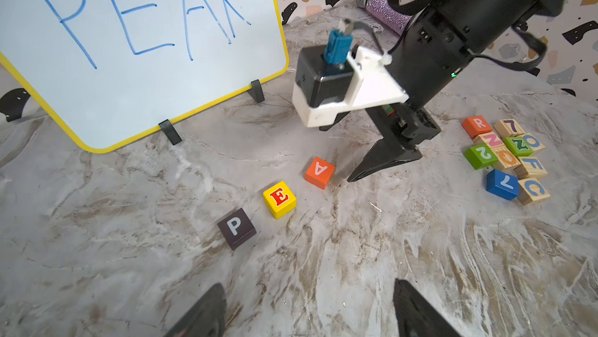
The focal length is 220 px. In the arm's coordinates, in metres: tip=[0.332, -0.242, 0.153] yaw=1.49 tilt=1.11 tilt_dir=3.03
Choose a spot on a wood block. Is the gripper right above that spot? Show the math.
Wood block: pixel (534, 193)
Spot straight below the gripper: (301, 320)
Error right in the picture ≈ 0.301 m
Error up in the picture ≈ 0.132 m
Picture right, in the arm's axes = (cos(yaw), sin(yaw)) = (cos(1.49), sin(1.49)) = (0.081, 0.997)
Picture up, in the arm's axes = (-sin(yaw), cos(yaw)) = (-0.997, 0.081)
Move = error right × picture right + error up × picture up = 0.301 × (0.081, 0.997) + 0.132 × (-0.997, 0.081) = (-0.107, 0.311) m
Target = tip + move = (0.332, -0.242) + (-0.107, 0.311) = (0.225, 0.069) m
Length of the move = √((-0.107)² + 0.311²) = 0.329 m
Lined up (within 0.02 m)? 0.329 ≥ 0.02, so no
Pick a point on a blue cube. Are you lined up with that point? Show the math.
Blue cube: pixel (501, 181)
Spot straight below the gripper: (301, 320)
Error right in the picture ≈ 0.261 m
Error up in the picture ≈ 0.145 m
Picture right, in the arm's axes = (cos(yaw), sin(yaw)) = (cos(1.49), sin(1.49)) = (0.081, 0.997)
Picture up, in the arm's axes = (-sin(yaw), cos(yaw)) = (-0.997, 0.081)
Move = error right × picture right + error up × picture up = 0.261 × (0.081, 0.997) + 0.145 × (-0.997, 0.081) = (-0.123, 0.272) m
Target = tip + move = (0.332, -0.242) + (-0.123, 0.272) = (0.209, 0.030) m
Length of the move = √((-0.123)² + 0.272²) = 0.299 m
Lined up (within 0.02 m)? 0.299 ≥ 0.02, so no
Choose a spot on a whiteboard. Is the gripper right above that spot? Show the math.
Whiteboard: pixel (130, 43)
Spot straight below the gripper: (301, 320)
Error right in the picture ≈ -0.204 m
Error up in the picture ≈ 0.236 m
Picture right, in the arm's axes = (cos(yaw), sin(yaw)) = (cos(1.49), sin(1.49)) = (0.081, 0.997)
Picture up, in the arm's axes = (-sin(yaw), cos(yaw)) = (-0.997, 0.081)
Move = error right × picture right + error up × picture up = -0.204 × (0.081, 0.997) + 0.236 × (-0.997, 0.081) = (-0.252, -0.184) m
Target = tip + move = (0.332, -0.242) + (-0.252, -0.184) = (0.080, -0.426) m
Length of the move = √((-0.252)² + (-0.184)²) = 0.312 m
Lined up (within 0.02 m)? 0.312 ≥ 0.02, so no
